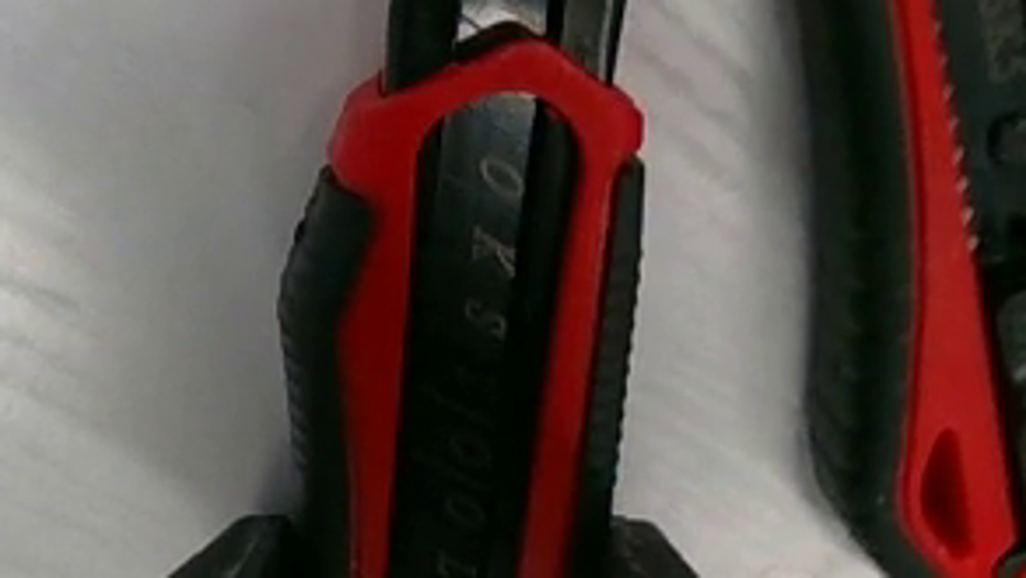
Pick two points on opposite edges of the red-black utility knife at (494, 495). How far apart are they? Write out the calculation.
Physical size ~ 3.1 cm
Opposite edges: (299, 475), (609, 508)
Apparent size = sqrt((609 - 299)**2 + (508 - 475)**2) = 312 px
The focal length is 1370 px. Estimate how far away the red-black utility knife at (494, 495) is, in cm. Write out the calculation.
Depth = focal length * physical size / apparent size = 1370 * 3.1 / 312 = 13.6 cm
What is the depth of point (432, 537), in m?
0.134
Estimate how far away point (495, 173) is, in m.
0.120
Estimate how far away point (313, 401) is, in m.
0.126
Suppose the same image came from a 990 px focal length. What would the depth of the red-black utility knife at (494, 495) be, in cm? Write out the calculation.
Depth = focal length * physical size / apparent size = 990 * 3.1 / 312 = 9.8 cm
